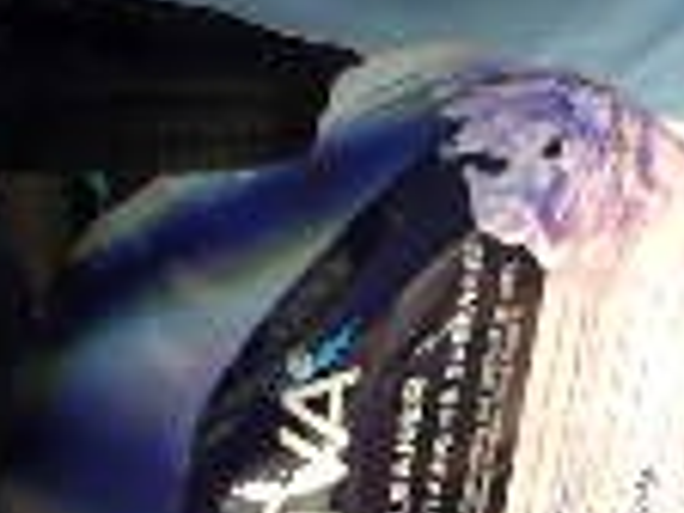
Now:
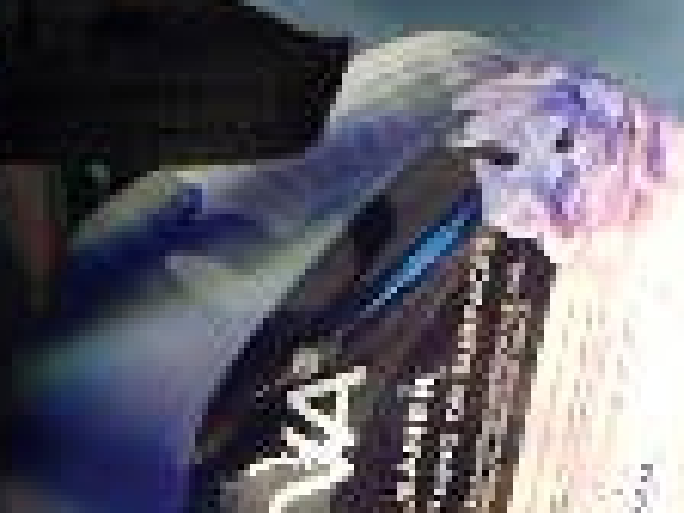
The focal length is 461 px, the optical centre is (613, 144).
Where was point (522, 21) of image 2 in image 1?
out of view
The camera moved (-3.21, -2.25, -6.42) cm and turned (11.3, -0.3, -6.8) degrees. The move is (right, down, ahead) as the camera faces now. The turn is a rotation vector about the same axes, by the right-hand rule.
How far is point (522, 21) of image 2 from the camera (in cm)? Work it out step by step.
Same point in image 1: out of view, so can't triangulate
Estimated depth ≈ 19.0 cm
